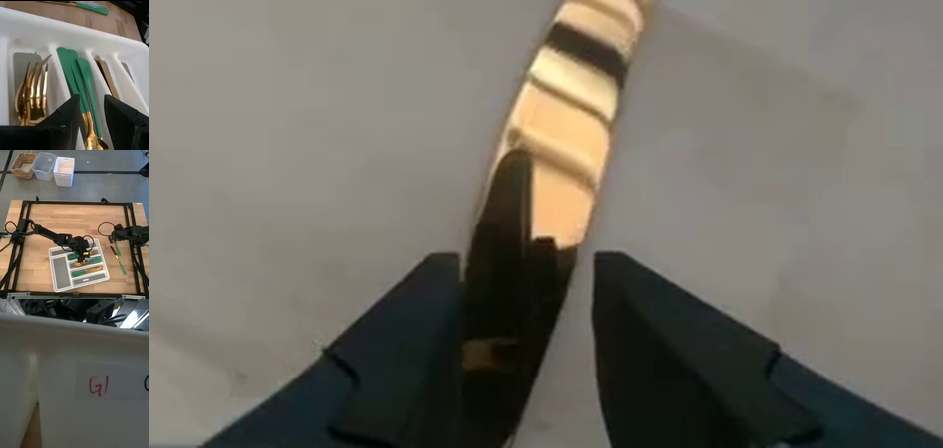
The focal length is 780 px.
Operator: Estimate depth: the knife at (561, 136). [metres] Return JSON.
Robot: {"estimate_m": 0.146}
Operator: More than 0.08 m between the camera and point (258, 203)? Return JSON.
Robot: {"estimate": true}
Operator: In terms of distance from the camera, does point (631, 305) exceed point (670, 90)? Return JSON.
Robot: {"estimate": false}
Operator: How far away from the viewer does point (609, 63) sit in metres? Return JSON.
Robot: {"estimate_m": 0.147}
